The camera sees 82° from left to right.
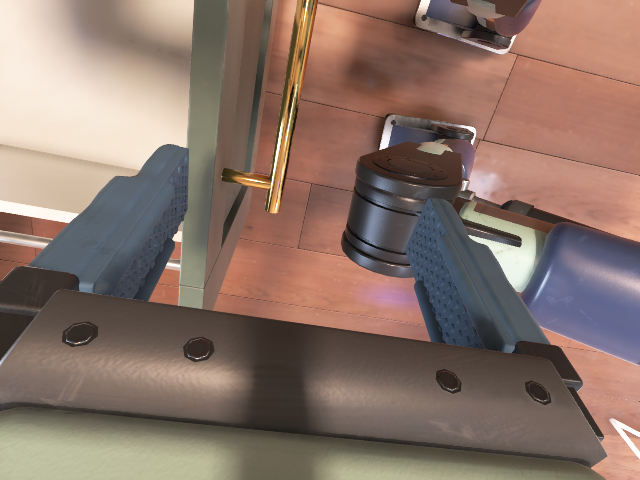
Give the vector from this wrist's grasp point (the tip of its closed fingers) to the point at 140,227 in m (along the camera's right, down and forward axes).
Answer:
(-0.041, 0.012, -0.056)

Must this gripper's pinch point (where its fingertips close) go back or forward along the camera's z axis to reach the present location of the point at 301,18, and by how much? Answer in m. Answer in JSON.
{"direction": "forward", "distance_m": 0.061}

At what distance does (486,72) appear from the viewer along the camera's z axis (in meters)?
0.614

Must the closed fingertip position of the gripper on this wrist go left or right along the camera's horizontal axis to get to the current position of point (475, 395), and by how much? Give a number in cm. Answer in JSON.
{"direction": "right", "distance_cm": 3.2}

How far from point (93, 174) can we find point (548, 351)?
1.612 feet

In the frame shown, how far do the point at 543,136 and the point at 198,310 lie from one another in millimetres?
760

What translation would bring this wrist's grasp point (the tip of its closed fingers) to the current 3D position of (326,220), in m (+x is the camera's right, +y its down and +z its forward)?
(0.018, -0.023, 0.575)

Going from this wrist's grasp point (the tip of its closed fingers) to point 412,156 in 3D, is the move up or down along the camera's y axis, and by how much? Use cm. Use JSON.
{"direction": "up", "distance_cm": 5.9}

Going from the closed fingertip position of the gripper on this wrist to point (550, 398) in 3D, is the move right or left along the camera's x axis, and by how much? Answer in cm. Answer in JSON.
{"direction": "right", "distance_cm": 4.7}

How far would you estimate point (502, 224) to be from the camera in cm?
25.5

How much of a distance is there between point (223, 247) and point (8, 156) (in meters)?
0.316

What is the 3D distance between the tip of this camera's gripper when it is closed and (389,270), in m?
0.148

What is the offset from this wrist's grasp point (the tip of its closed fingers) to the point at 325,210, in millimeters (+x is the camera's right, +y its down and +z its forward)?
(16, -42, 565)

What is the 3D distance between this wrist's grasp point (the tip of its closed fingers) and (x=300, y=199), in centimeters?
55.7

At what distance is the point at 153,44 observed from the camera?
0.418 meters

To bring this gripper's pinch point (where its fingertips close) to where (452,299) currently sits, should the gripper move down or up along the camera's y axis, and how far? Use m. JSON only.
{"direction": "down", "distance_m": 0.034}

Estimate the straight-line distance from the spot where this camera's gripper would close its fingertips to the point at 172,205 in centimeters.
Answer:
5.2

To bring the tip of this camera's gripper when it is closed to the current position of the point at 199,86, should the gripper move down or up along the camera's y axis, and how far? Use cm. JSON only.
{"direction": "up", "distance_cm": 7.0}

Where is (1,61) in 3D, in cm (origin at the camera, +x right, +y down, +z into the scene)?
(-36.2, -20.3, 42.2)

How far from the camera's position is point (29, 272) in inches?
2.91
